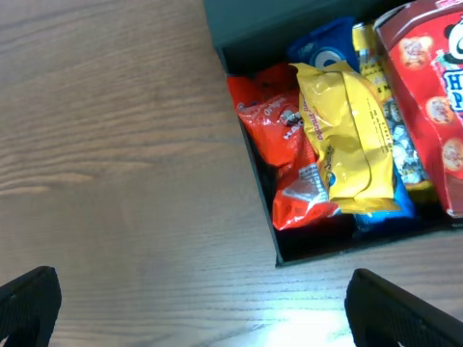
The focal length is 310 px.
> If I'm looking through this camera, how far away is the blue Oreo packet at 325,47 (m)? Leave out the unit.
0.252
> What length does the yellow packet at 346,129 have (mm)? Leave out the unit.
102
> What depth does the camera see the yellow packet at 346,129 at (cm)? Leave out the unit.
21.4
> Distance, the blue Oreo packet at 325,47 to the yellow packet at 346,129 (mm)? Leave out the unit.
82
